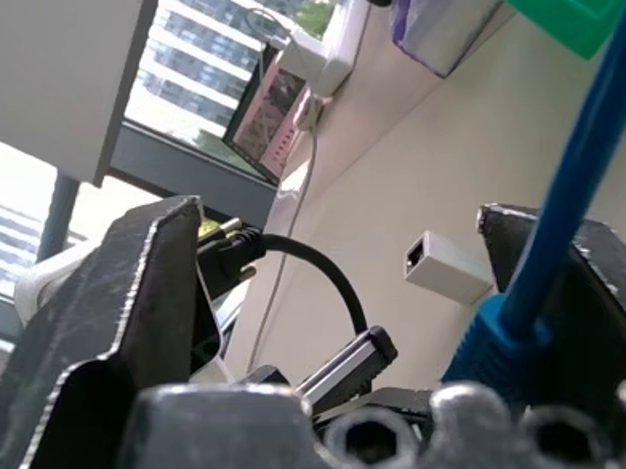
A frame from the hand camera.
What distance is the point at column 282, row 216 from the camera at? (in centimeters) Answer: 78.1
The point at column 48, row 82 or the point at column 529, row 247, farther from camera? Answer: point at column 48, row 82
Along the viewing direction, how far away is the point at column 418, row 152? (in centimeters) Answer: 43.0
